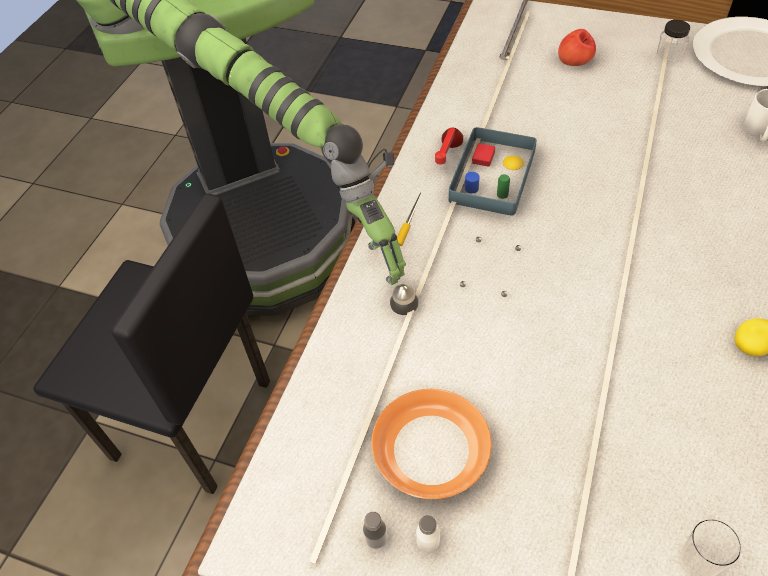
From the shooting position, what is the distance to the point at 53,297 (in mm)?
2506

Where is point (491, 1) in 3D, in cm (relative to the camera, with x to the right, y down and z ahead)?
(30.8, -82.2, 205.5)

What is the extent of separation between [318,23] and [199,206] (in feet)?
7.20

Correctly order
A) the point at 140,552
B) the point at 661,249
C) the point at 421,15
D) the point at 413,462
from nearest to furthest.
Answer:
the point at 413,462, the point at 661,249, the point at 140,552, the point at 421,15

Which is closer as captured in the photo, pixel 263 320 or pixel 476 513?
pixel 476 513

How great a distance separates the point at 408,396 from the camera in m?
1.25

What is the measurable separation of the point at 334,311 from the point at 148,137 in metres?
1.95

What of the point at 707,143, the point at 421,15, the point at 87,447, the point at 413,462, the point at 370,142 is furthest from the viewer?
the point at 421,15

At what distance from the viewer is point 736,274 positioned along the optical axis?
4.636 ft

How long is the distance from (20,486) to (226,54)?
1472 millimetres

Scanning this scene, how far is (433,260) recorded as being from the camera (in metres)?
1.47

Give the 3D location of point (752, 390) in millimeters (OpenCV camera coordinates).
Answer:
(646, 180, 1257)

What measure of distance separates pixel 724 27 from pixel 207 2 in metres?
1.34

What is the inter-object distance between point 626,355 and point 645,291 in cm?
15.9

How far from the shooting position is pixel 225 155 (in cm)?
231.2

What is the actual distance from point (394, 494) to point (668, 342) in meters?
0.58

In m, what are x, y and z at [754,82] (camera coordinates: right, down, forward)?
(0.909, -0.504, 1.758)

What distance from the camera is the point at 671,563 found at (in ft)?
3.57

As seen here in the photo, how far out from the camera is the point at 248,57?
4.353 ft

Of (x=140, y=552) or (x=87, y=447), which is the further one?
(x=87, y=447)

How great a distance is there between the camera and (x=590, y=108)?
5.721ft

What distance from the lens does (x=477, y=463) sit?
119.5cm

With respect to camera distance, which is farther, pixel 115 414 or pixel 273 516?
pixel 115 414
